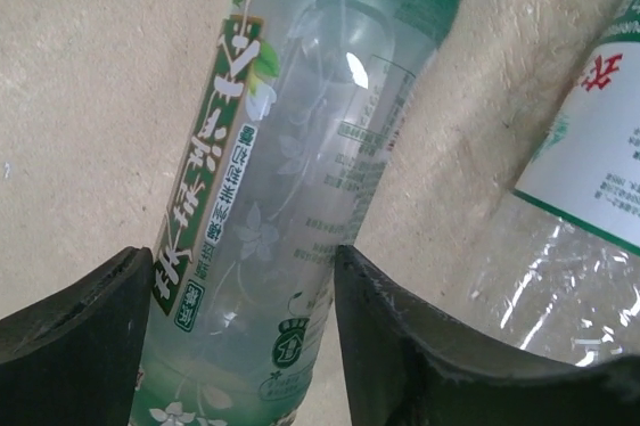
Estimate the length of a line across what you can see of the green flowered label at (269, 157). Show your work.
Physical span: about 5.0 cm
Opposite edges: (192, 136), (375, 188)
Span in pixels = sqrt((375 - 192)^2 + (188 - 136)^2) = 190 px
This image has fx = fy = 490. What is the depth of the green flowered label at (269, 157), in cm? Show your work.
Depth = focal length * physical span / span in pixels = 490 * 5.0 / 190 = 12.9 cm
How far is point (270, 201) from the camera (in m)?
0.122
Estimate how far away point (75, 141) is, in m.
0.186
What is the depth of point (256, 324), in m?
0.127
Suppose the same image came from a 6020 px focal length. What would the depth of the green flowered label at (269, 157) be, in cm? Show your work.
Depth = focal length * physical span / span in pixels = 6020 * 5.0 / 190 = 158.4 cm
